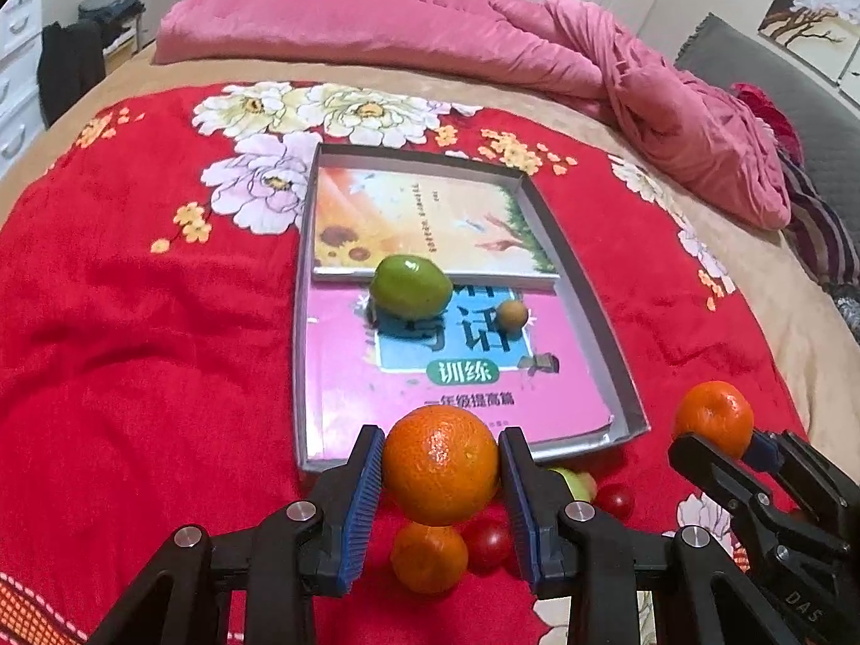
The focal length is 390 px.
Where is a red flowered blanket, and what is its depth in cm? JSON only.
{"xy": [122, 367], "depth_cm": 19.3}
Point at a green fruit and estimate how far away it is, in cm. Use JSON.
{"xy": [409, 288], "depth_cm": 24.3}
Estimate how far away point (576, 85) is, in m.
0.663
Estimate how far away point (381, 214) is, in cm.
31.5
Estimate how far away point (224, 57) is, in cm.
47.2
